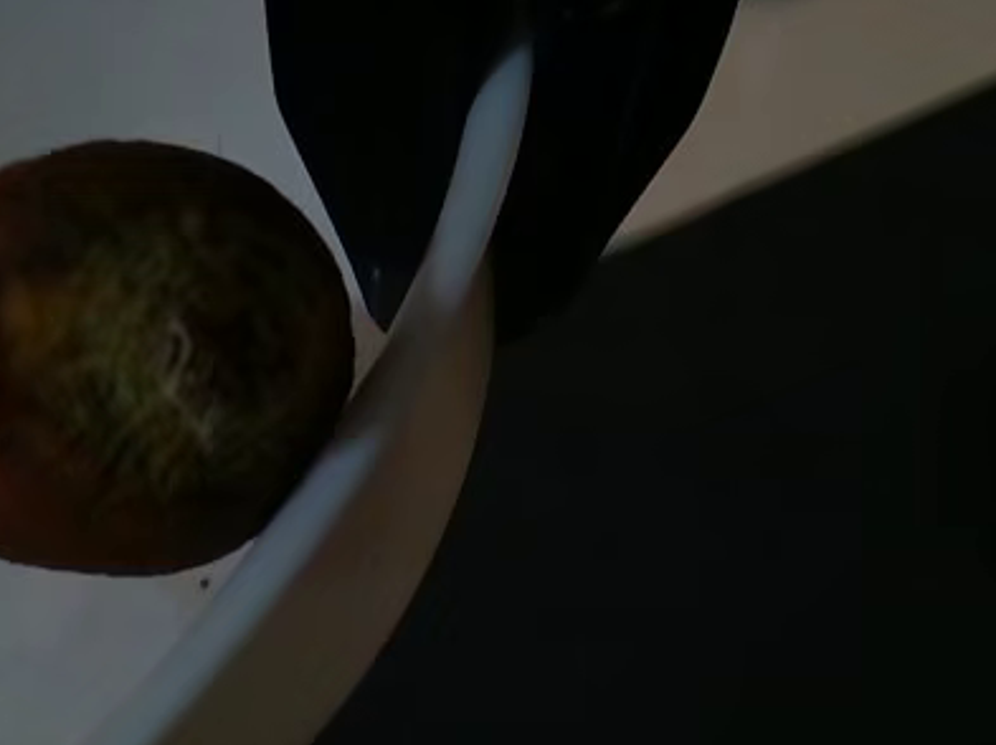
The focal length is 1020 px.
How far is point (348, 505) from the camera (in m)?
0.068
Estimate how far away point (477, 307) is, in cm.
7.3
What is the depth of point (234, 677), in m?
0.066
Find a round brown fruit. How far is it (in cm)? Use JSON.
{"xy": [158, 318], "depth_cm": 7.0}
